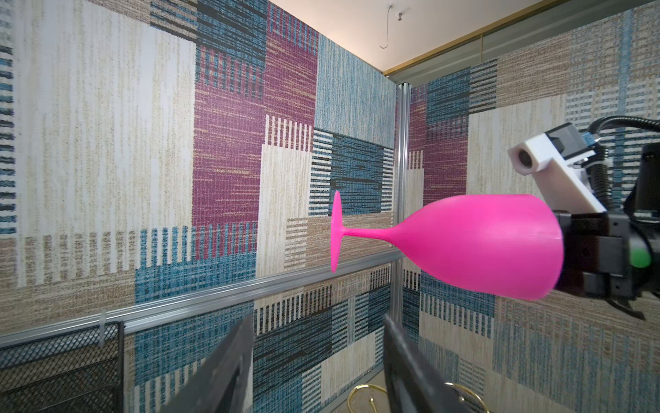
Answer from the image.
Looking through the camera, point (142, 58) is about 36 centimeters away.
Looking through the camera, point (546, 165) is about 23 centimeters away.
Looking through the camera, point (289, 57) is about 53 centimeters away.
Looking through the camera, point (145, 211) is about 38 centimeters away.
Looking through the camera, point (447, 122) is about 75 centimeters away.
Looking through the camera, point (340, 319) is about 72 centimeters away.
